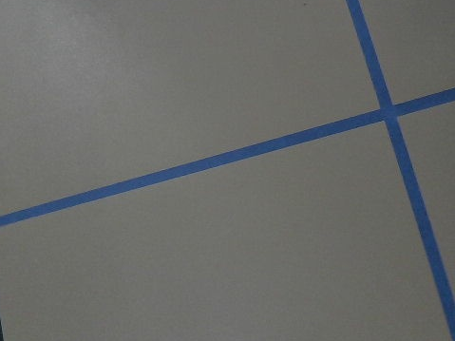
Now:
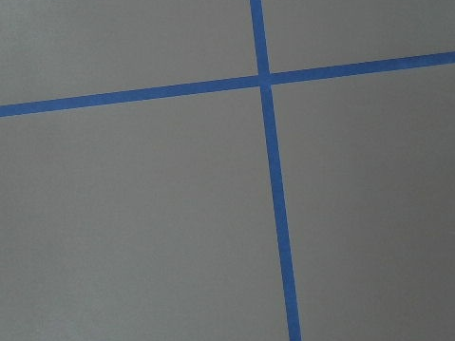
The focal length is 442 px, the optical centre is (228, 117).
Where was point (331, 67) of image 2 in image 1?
out of view
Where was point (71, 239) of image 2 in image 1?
[214, 306]
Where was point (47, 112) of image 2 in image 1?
[170, 179]
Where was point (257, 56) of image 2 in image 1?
[376, 89]
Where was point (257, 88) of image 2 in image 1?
[383, 123]
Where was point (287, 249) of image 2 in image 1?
[449, 293]
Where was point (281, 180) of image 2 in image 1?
[428, 218]
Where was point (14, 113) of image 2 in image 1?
[140, 184]
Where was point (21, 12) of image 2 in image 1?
[133, 86]
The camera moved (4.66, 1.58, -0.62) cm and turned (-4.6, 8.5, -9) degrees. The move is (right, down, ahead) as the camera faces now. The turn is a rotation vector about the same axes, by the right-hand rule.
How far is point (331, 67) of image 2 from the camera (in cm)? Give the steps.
Match in image 1: out of view, so can't triangulate
Depth by eye ≈ 38.5 cm
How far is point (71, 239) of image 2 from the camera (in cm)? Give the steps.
Match in image 1: (214, 306)
Lens distortion: small
With the camera's turn undone = (214, 306) rotated by (4.6, -8.5, 9) degrees = (123, 259)
Parallax in x = 123 - 71 = 52 px
Pixels from centre = 123 - 228 = -105 px
Depth = (focal length × move right - pixels from centre × move ahead) / parallax = (442 × 4.66 - (-105) × (-0.62)) / 52 = (2059.72 - 65.1) / 52 = 1994.62 / 52 = 38.4 cm
